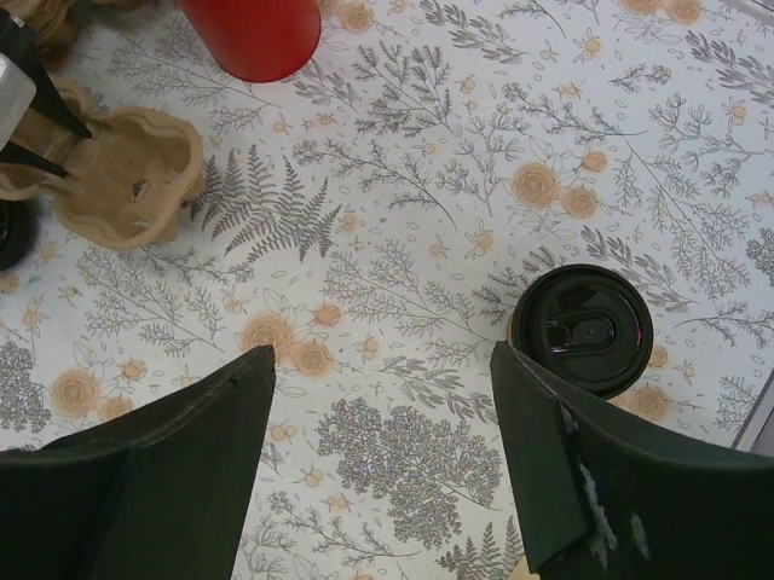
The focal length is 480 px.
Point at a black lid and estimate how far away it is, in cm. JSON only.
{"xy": [582, 323], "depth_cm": 29.6}
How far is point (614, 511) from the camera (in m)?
0.070
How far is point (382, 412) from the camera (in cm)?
39.3
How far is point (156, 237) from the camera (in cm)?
32.9
